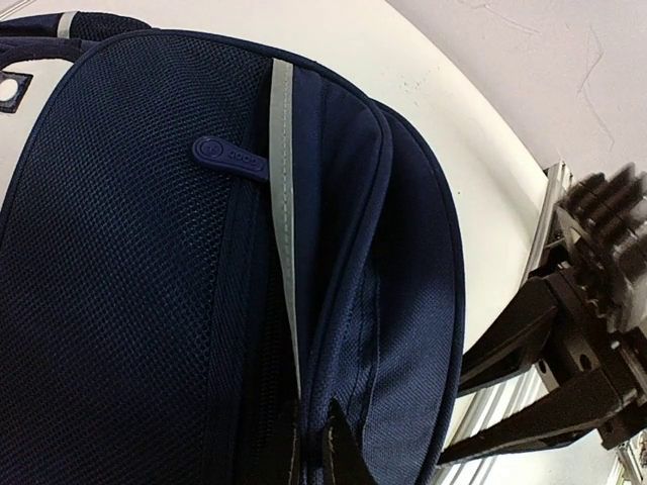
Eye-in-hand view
farther from lens, pixel <176, 276> or pixel <435, 124> ... pixel <435, 124>
range to the grey strip at <286, 222> (cm) ... 11
pixel <453, 254> depth value (cm) ... 12
pixel <389, 231> depth from viewpoint (cm) ... 12
pixel <340, 240> camera range (cm) ... 10
